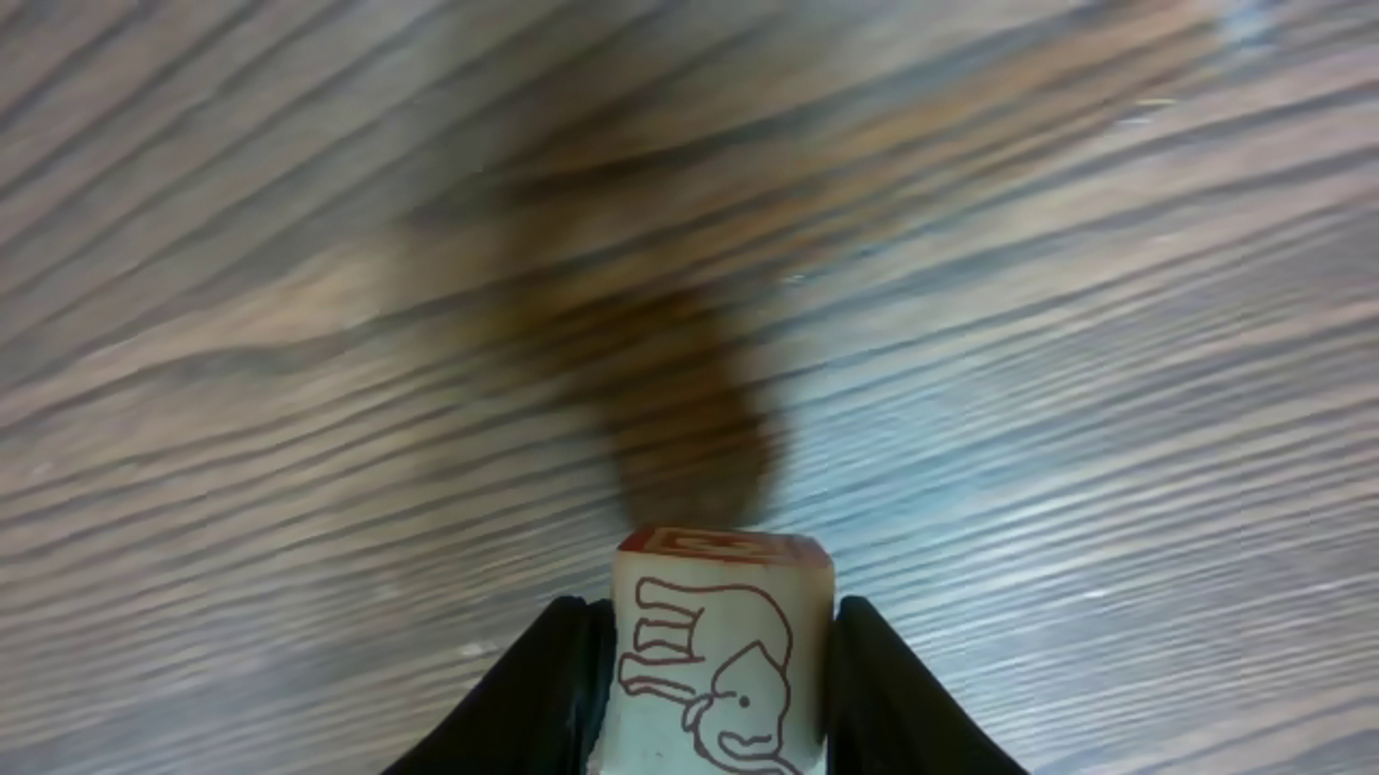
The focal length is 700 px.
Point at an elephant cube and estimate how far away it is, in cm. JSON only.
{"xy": [720, 593], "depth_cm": 9.0}
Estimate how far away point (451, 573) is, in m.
0.141
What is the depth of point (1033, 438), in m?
0.125
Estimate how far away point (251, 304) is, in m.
0.116
